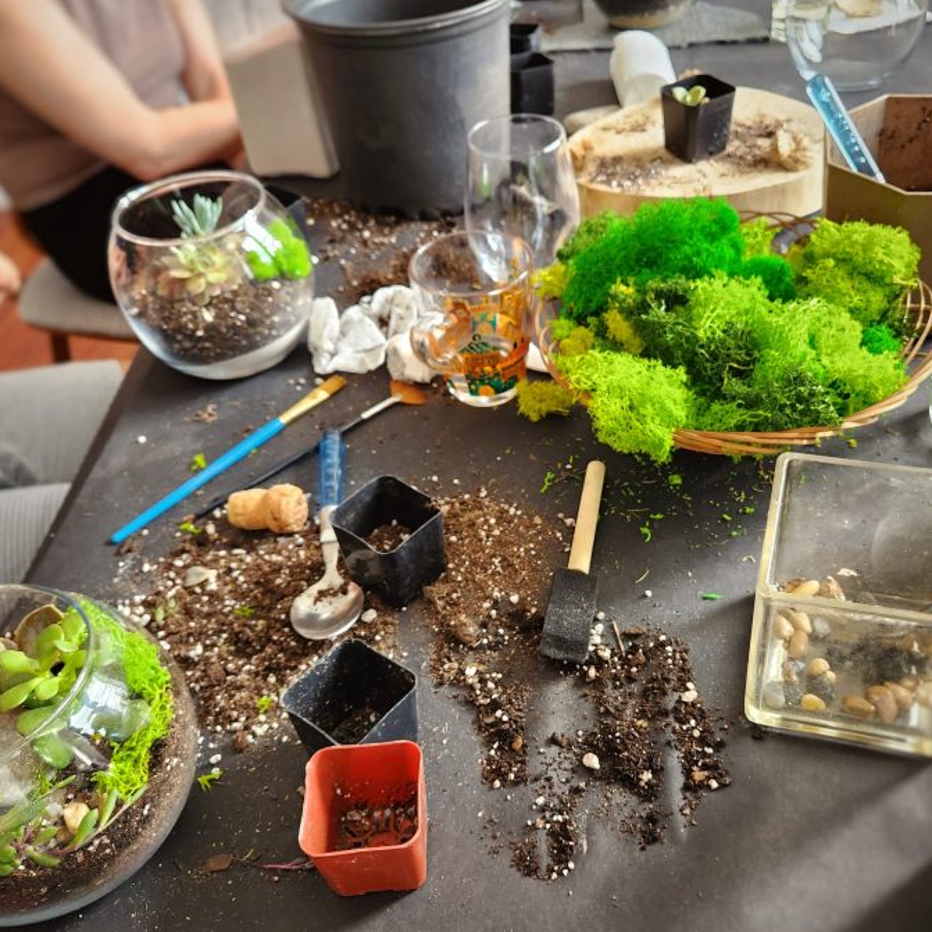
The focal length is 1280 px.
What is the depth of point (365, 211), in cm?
111.4
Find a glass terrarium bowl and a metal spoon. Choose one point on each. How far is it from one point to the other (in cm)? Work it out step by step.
Glass terrarium bowl: pixel (211, 272), depth ≈ 92.8 cm
Metal spoon: pixel (329, 589), depth ≈ 78.9 cm
Gap in the image plane ≈ 24.2 cm
Depth gap = 92.8 - 78.9 = 13.9 cm
Straight-line distance = √(gap in the image plane² + depth gap²) = √(24.2² + 13.9²) = 27.9 cm
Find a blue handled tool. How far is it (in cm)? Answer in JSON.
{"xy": [229, 456], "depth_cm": 89.8}
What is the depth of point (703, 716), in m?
0.700
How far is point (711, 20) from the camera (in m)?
1.242
